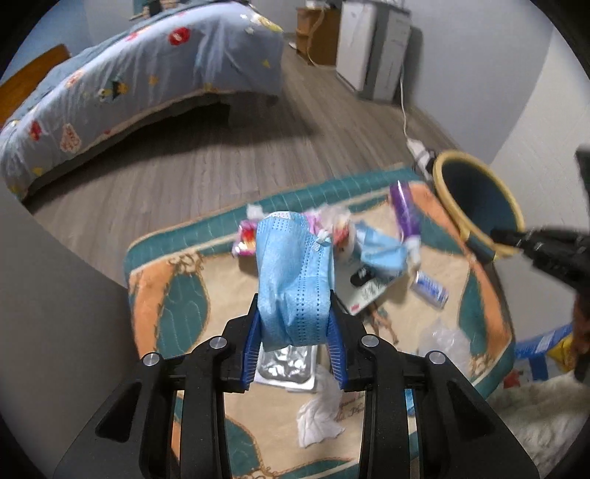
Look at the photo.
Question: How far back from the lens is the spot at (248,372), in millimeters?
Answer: 69 mm

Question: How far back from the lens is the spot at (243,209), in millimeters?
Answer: 309 mm

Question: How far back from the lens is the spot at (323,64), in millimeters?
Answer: 1268 mm

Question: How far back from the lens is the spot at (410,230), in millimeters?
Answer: 275 mm

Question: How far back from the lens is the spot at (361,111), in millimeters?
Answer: 916 mm

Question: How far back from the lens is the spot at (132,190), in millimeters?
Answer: 641 mm

